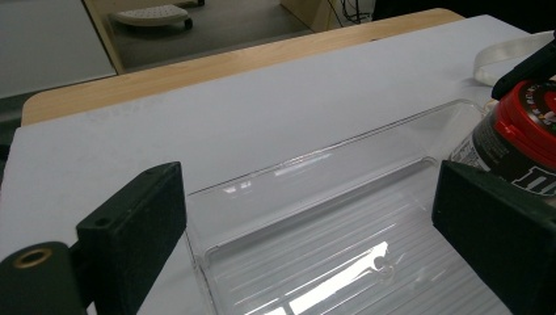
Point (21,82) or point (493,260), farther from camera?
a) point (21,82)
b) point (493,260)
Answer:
a
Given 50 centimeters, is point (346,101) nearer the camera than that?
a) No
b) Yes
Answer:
b
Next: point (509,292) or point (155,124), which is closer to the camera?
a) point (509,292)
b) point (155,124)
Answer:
a
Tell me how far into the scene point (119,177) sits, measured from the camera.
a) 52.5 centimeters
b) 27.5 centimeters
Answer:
b
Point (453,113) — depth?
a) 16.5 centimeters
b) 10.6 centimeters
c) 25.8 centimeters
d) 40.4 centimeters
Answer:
c
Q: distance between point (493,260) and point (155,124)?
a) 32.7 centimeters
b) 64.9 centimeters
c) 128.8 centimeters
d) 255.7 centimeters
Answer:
a
